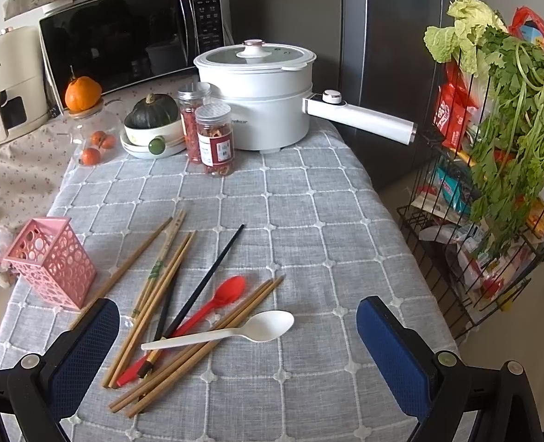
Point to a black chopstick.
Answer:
(198, 290)

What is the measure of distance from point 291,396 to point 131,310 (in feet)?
0.683

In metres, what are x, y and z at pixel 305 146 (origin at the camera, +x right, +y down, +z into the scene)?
(0.069, -0.149, 0.557)

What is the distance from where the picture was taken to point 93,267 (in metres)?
0.330

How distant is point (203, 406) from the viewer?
0.226 meters

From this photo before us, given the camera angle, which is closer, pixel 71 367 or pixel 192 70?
pixel 71 367

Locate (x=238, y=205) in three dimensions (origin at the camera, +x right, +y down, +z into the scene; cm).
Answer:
(-5.1, -2.4, 43.6)

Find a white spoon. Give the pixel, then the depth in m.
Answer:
[223,334], 0.271 m

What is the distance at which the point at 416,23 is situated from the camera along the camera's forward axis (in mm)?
562

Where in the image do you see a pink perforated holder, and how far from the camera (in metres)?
(52, 261), 0.241 metres

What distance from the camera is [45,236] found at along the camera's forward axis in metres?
0.289

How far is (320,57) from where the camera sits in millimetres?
632

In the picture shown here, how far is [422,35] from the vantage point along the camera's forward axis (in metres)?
0.603

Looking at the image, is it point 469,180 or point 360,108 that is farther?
point 360,108

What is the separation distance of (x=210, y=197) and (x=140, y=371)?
0.949 ft

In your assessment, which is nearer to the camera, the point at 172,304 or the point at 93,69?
the point at 172,304

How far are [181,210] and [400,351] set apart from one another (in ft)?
1.281

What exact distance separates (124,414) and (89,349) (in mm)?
217

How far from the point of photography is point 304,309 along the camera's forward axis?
0.311 metres

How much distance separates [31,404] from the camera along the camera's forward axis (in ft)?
0.129
